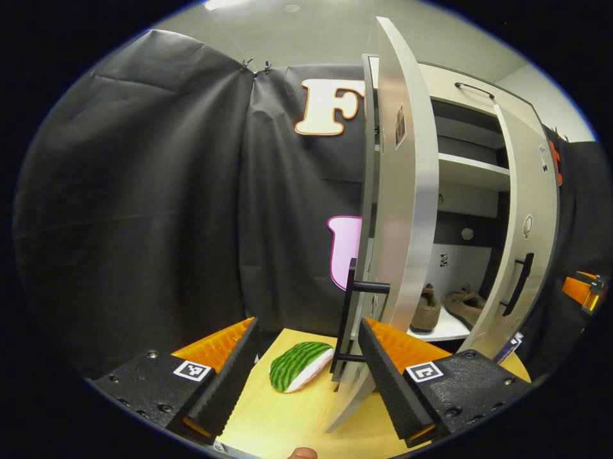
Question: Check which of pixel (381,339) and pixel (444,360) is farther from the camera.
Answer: pixel (381,339)

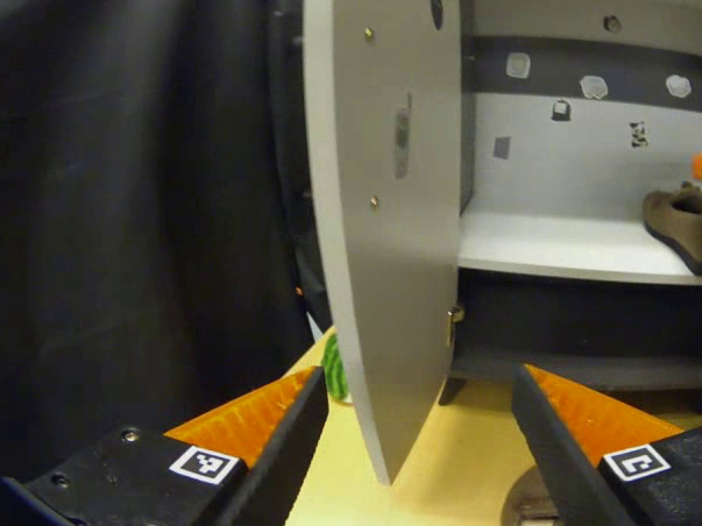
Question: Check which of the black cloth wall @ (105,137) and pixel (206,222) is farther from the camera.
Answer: pixel (206,222)

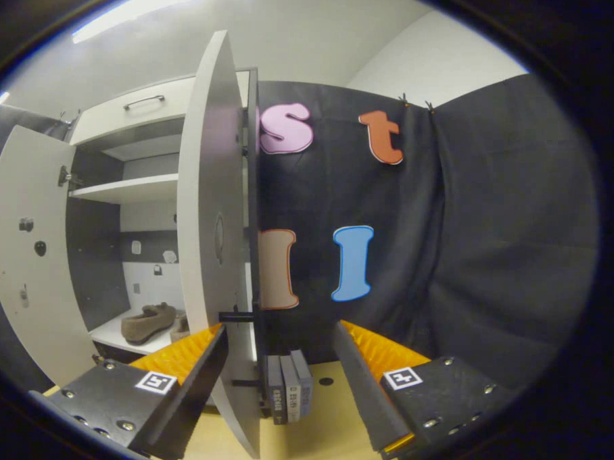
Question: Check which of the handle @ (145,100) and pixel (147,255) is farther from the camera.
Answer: pixel (147,255)

